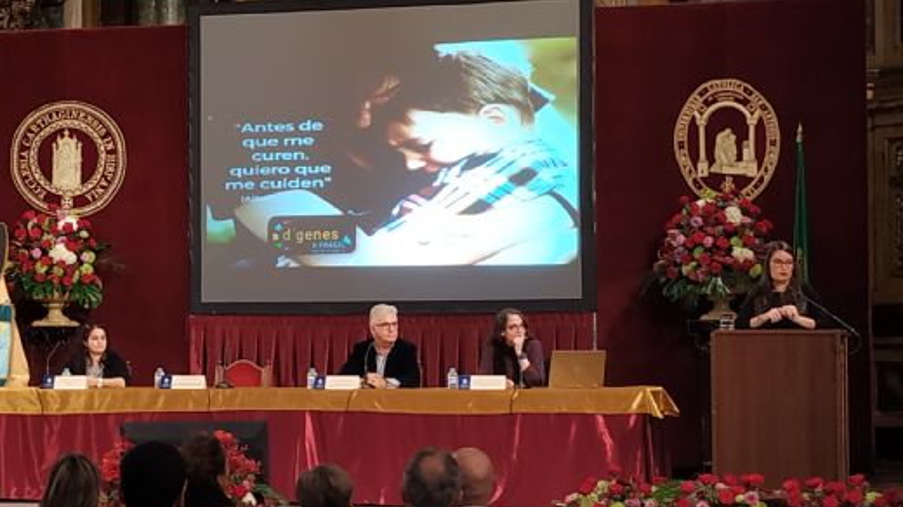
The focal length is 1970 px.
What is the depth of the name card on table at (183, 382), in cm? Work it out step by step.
Edges: (168, 382), (206, 382)
True span ≈ 22.0 cm
Span in pixels = 206 - 168 = 38 px
Distance from the camera = focal length · true span / span in pixels = 1970 · 22.0 / 38 = 1140.5 cm
